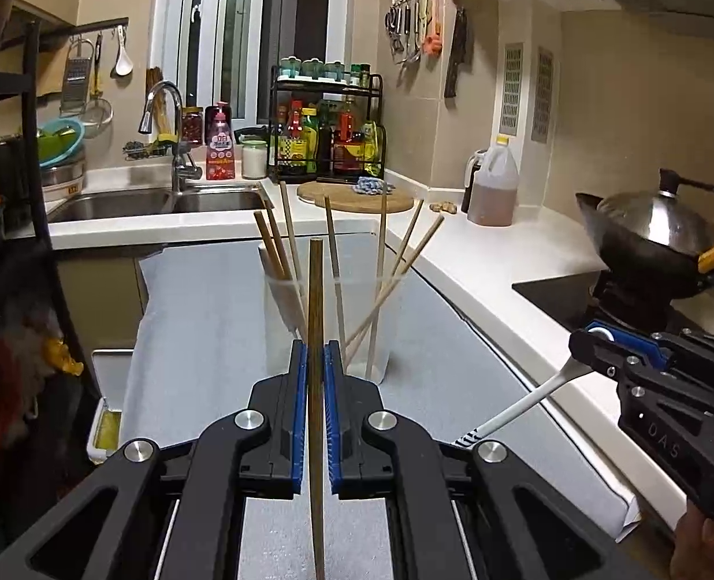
- How much further from the camera does the spot at pixel column 219, row 136 appear to be than the spot at pixel column 545, row 152?
A) 21.2 cm B) 14.1 cm
- B
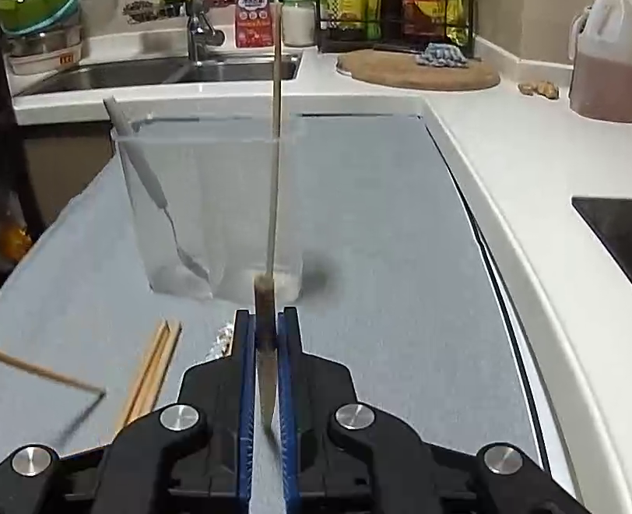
- How much further from the camera does the spot at pixel column 244, row 299 appear to be than the spot at pixel column 196, row 378?
A) 8.3 cm B) 4.2 cm C) 16.4 cm D) 32.3 cm
- D
